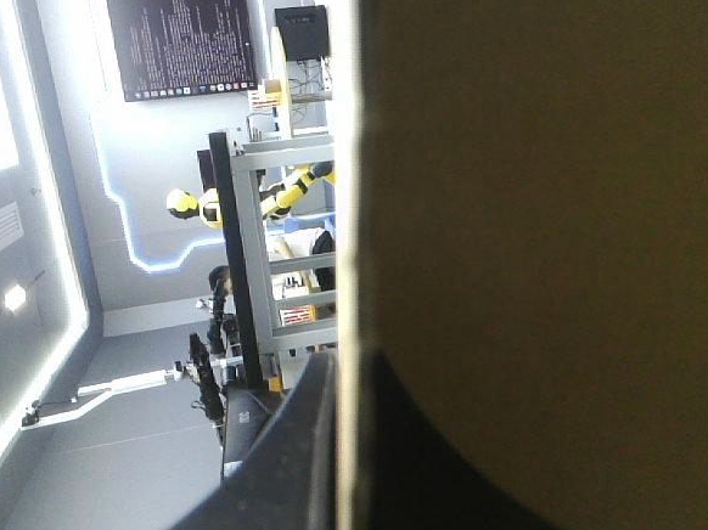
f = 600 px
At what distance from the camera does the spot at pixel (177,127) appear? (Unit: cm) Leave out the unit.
424.3
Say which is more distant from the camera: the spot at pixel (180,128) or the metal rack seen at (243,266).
spot at pixel (180,128)
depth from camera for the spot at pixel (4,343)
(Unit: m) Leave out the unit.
3.540
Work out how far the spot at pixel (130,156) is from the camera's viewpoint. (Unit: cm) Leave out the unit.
429.1
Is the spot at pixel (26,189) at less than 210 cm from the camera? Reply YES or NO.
NO
